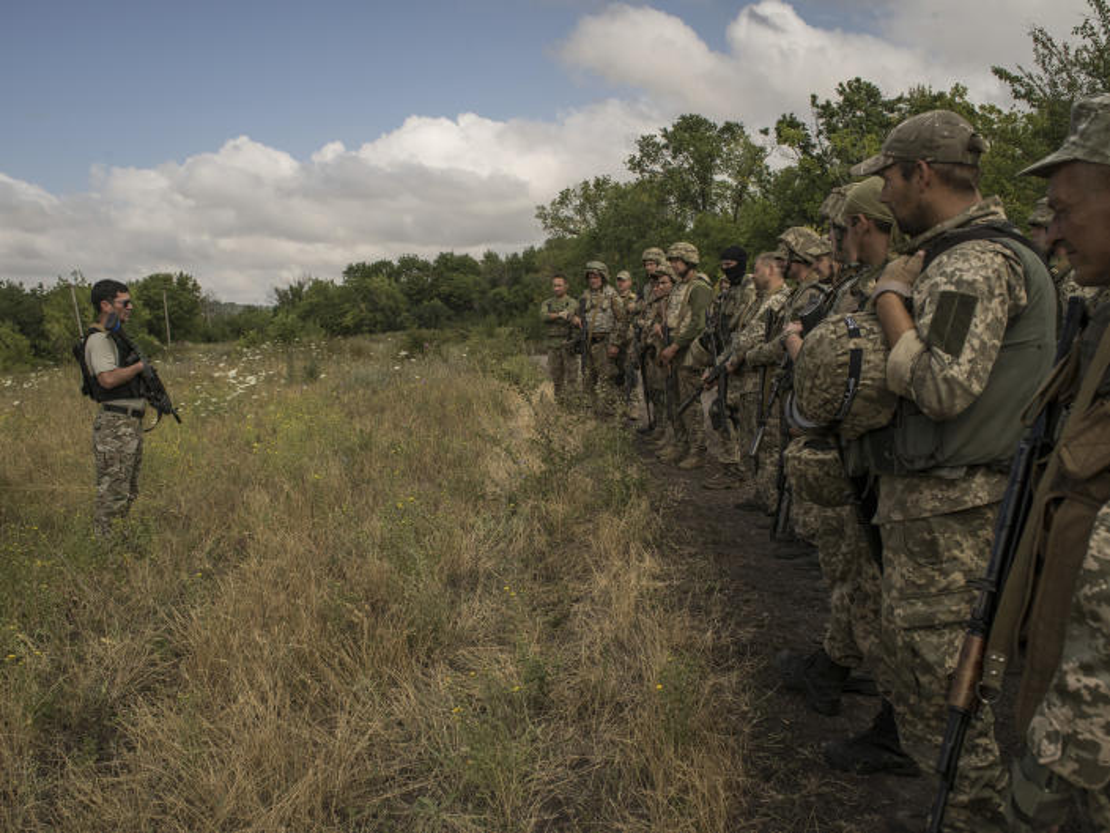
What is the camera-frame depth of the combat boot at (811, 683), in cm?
289.1
